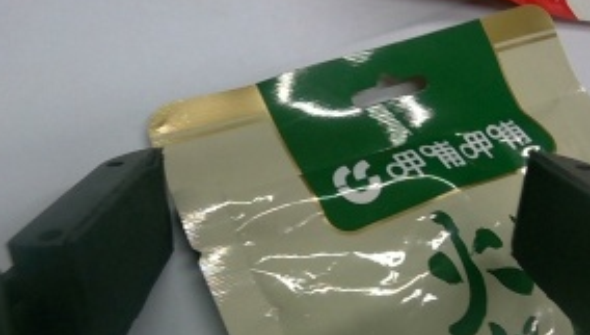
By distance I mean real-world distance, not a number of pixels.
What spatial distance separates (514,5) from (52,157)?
15.7 centimetres

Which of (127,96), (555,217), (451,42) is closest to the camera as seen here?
(555,217)

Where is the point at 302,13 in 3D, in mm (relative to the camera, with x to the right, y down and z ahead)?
(2, -47, 142)

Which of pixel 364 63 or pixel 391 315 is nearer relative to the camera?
pixel 391 315

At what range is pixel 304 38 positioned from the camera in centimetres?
13.8

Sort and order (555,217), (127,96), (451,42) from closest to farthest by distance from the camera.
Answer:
1. (555,217)
2. (127,96)
3. (451,42)

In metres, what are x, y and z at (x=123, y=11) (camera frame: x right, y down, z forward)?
(-0.047, -0.043, 0.129)

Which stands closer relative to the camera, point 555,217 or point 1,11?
point 555,217

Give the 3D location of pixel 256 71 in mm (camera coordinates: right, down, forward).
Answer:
(-11, -26, 128)

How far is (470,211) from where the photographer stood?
10.8 cm

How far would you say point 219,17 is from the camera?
0.14 m

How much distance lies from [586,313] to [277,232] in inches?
2.42

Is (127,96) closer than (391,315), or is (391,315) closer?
(391,315)

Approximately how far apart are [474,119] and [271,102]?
0.188 feet

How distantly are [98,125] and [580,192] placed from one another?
0.342ft

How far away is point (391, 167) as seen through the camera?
0.11 m

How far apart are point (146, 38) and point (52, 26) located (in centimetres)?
2.3

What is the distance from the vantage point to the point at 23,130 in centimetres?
10.7

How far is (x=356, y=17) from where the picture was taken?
14.7 cm

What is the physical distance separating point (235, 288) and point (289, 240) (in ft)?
0.05

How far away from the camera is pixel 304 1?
0.476ft

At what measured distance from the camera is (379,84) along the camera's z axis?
0.421ft

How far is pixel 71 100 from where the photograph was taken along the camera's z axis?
113mm
